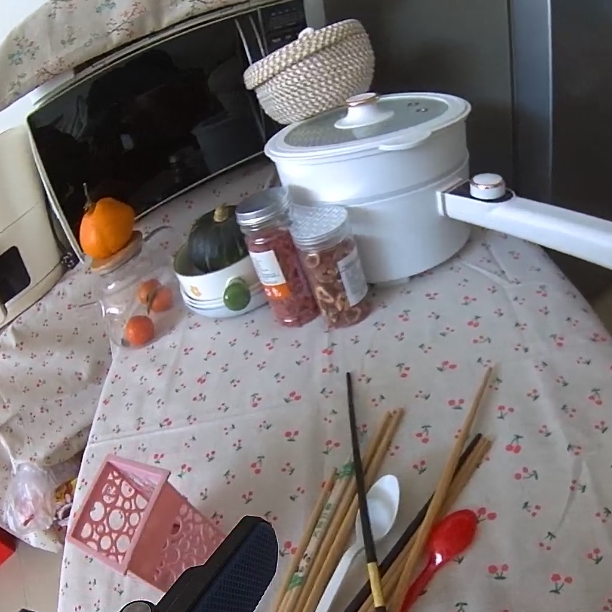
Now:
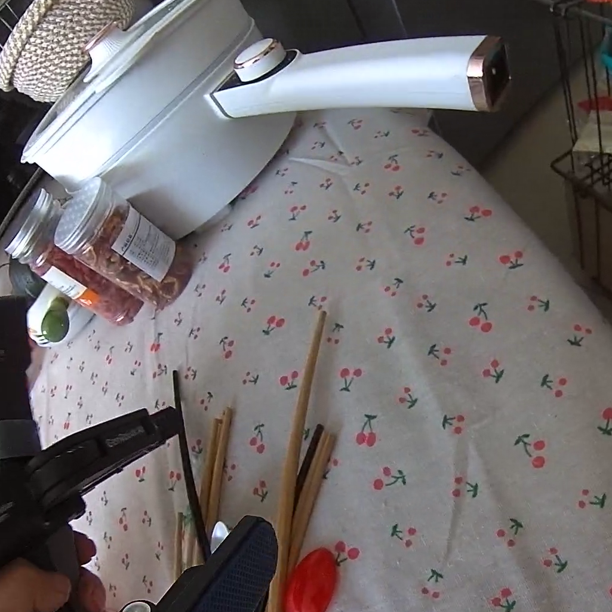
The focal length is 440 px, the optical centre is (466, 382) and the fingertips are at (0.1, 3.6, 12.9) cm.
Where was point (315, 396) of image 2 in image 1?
[479, 416]
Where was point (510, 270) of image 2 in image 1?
out of view
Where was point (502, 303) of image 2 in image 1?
[609, 391]
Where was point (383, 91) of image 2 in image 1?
[565, 242]
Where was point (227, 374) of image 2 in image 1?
[401, 387]
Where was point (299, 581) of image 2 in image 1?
[443, 529]
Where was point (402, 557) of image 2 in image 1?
[528, 522]
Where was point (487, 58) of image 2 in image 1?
out of view
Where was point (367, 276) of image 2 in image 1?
[522, 355]
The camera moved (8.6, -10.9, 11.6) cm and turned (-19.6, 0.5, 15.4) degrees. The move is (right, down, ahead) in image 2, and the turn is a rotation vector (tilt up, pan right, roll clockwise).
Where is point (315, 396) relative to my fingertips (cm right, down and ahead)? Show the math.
Match in image 1: (479, 416)
Lens distortion: small
With the camera's turn undone = (479, 416) rotated by (19.6, -0.5, -15.4) degrees = (464, 260)
Disparity in x = 464 − 315 = 149 px
Pixels from centre = 464 − 466 = -2 px
Depth = (focal length × move right − pixels from centre × move ahead) ÷ disparity = (440 × 8.6 − (-2) × 11.6) ÷ 149 = (3784 − (-23.2)) ÷ 149 = 3807.2 ÷ 149 = 25.6 cm
Right of the camera ≈ -9.2 cm
Down from the camera ≈ 0.8 cm
From the fingertips = (right, down, depth) − fingertips = (-9.2, 0.8, 25.6) − (0.1, 3.6, 12.9) = (-9.3, -2.8, 12.7) cm
Between the fingers? no
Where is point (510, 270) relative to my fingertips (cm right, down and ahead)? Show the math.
Match in image 1: out of view, so can't triangulate
Estimated depth ≈ 24.9 cm
Right of the camera ≈ 2.5 cm
Down from the camera ≈ -6.5 cm
From the fingertips = (right, down, depth) − fingertips = (2.5, -6.5, 24.9) − (0.1, 3.6, 12.9) = (2.4, -10.1, 12.0) cm
Between the fingers? no
